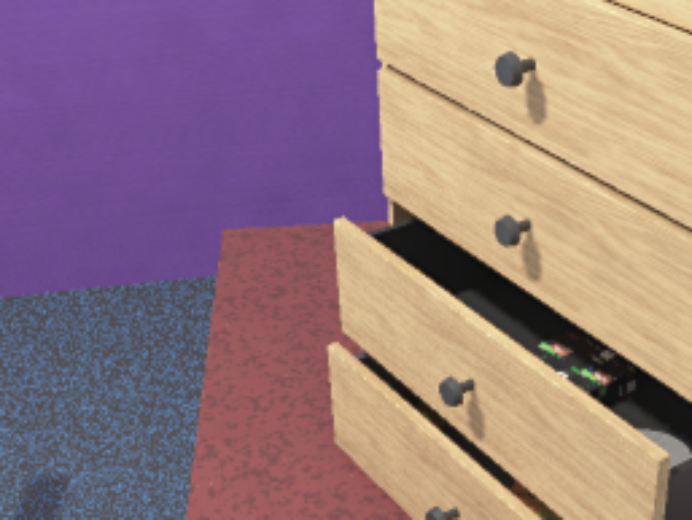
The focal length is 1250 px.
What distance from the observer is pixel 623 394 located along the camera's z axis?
117.7cm

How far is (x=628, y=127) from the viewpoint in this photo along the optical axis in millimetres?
912

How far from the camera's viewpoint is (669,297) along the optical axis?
923 millimetres

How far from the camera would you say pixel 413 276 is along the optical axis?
114.9 cm

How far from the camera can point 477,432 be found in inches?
44.15

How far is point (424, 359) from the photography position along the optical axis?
1.173 metres
